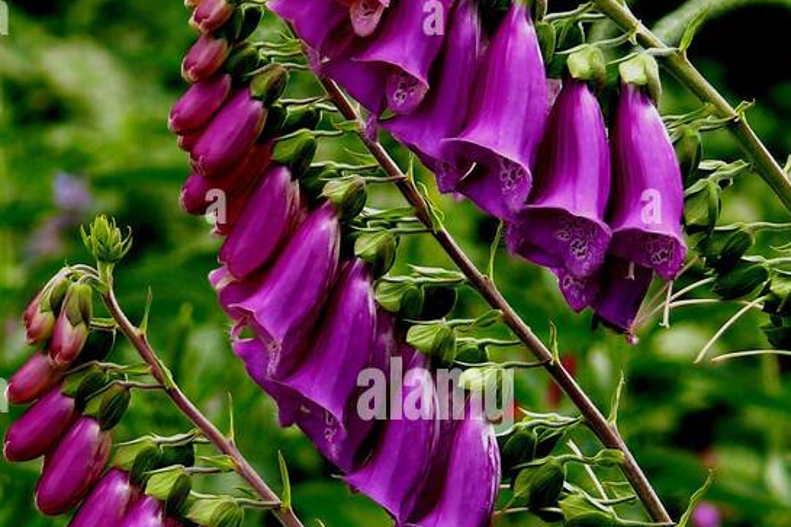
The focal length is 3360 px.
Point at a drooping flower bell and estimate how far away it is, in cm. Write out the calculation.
Position in the image: (502, 118)
Edge pixels: (486, 211), (523, 3)
Apparent span = sqrt((523 - 486)^2 + (211 - 3)^2) = 211 px
Actual span ≈ 4.7 cm
Depth = focal length * actual span / apparent span = 3360 * 4.7 / 211 = 74.8 cm
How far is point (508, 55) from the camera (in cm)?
74.8
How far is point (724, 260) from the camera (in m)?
0.770
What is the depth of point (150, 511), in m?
0.751
